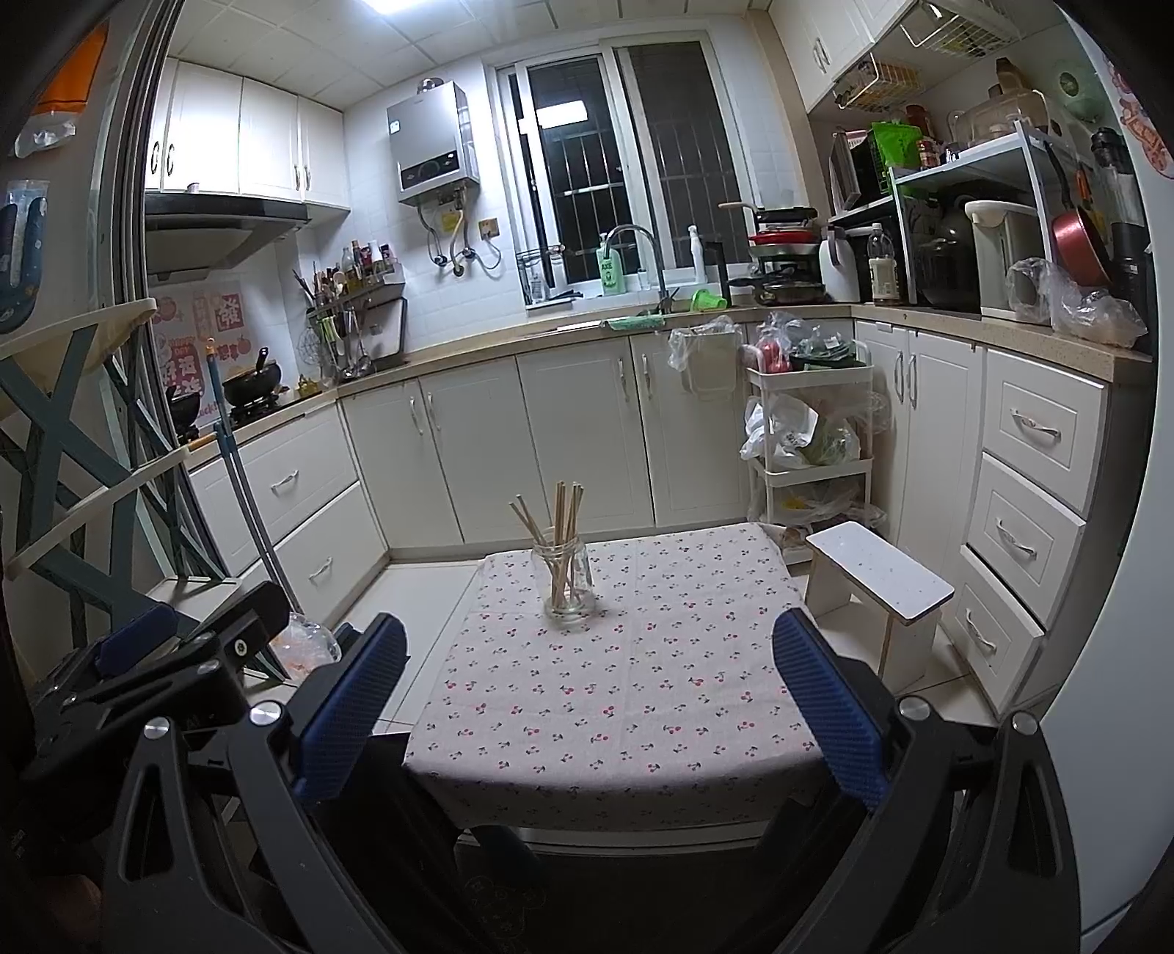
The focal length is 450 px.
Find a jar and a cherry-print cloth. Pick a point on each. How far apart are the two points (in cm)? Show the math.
Jar: pixel (564, 584), depth ≈ 66.8 cm
Cherry-print cloth: pixel (654, 713), depth ≈ 46.3 cm
Offset in the image plane ≈ 15.7 cm
Depth offset = 66.8 - 46.3 = 20.5 cm
Distance = √(offset in the image plane² + depth offset²) = √(15.7² + 20.5²) = 25.8 cm
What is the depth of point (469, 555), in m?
1.765
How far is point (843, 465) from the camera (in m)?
1.159
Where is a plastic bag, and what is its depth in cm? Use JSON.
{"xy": [303, 647], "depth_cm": 81.1}
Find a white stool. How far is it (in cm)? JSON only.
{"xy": [845, 551], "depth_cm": 93.1}
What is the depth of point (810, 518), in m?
1.263
